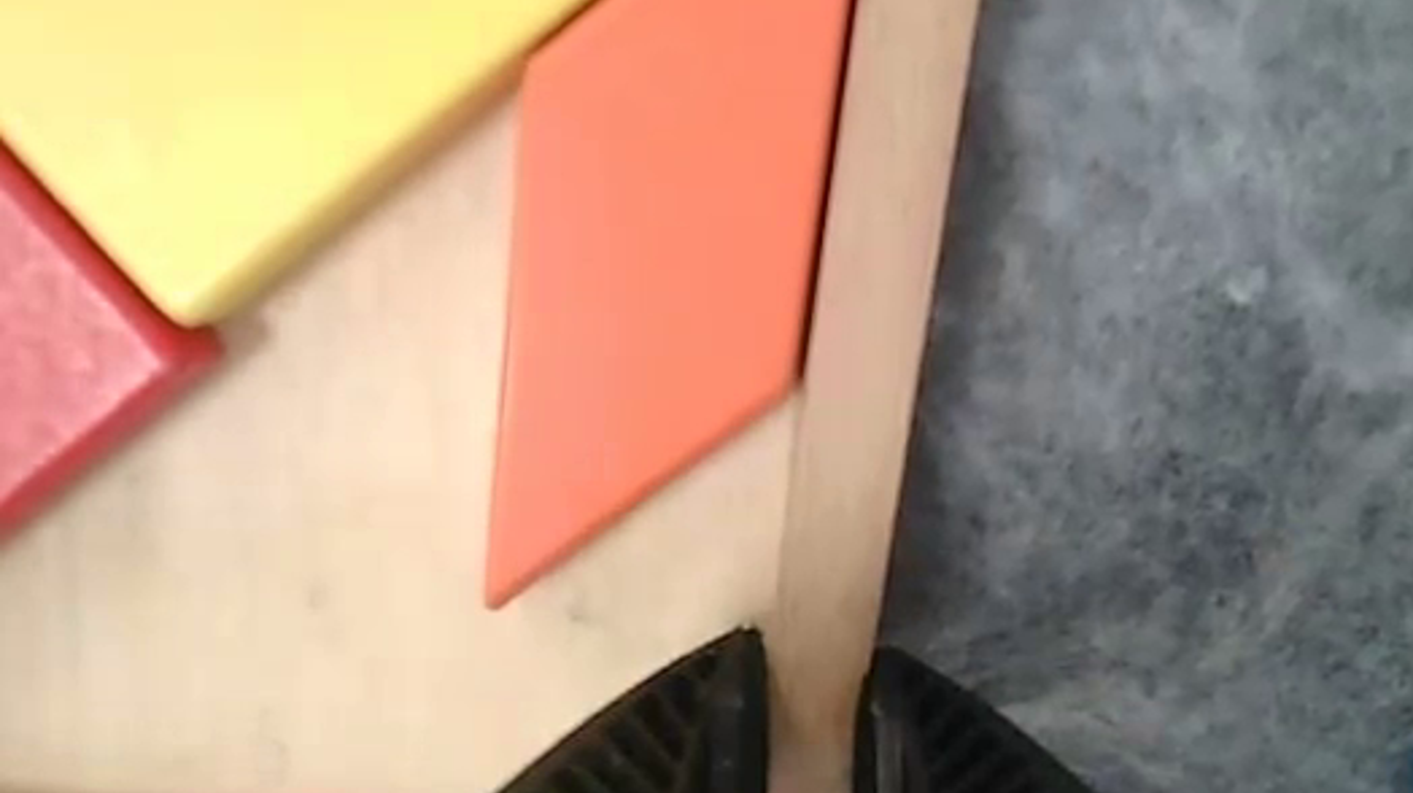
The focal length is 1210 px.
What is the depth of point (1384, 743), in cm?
13.1
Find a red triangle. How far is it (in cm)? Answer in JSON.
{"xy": [68, 362], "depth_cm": 10.8}
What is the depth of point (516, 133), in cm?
11.0
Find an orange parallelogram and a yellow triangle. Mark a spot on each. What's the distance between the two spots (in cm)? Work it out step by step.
Orange parallelogram: pixel (675, 246), depth: about 10.7 cm
Yellow triangle: pixel (324, 31), depth: about 10.3 cm
Gap across the image: about 3.4 cm
Depth gap = 10.7 - 10.3 = 0.4 cm
Distance = sqrt(gap across the image^2 + depth gap^2) = sqrt(3.4^2 + 0.4^2) = 3.4 cm
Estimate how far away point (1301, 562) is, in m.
0.124
